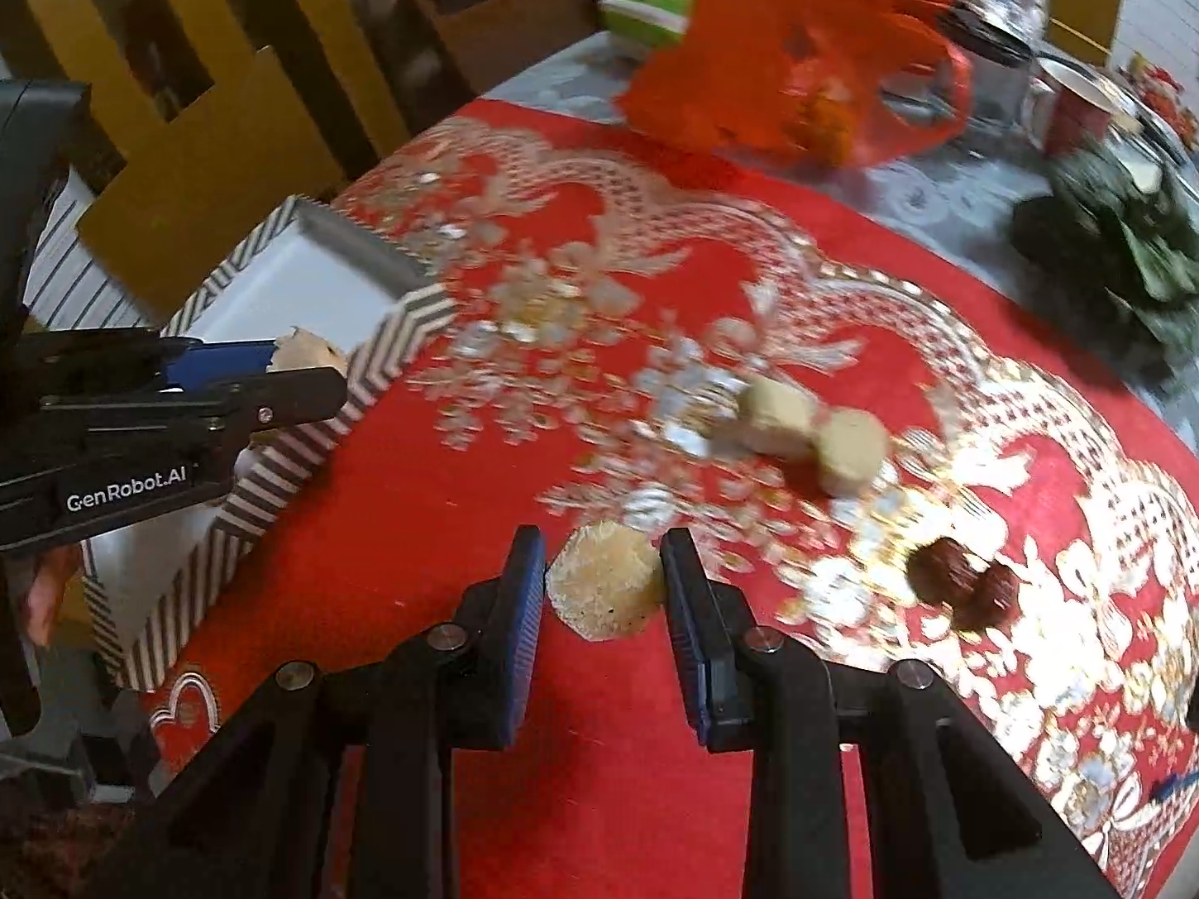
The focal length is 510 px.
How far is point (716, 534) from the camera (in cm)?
19.5
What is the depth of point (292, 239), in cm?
35.8
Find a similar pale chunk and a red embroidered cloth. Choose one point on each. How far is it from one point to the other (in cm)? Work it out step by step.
Similar pale chunk: pixel (607, 580), depth ~ 10.9 cm
Red embroidered cloth: pixel (621, 277), depth ~ 27.0 cm
Gap in the image plane ~ 11.0 cm
Depth gap = 27.0 - 10.9 = 16.1 cm
Straight-line distance = sqrt(gap in the image plane**2 + depth gap**2) = sqrt(11.0**2 + 16.1**2) = 19.5 cm
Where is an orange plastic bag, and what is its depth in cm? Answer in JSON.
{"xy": [781, 60], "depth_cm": 19.2}
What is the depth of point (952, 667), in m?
0.146
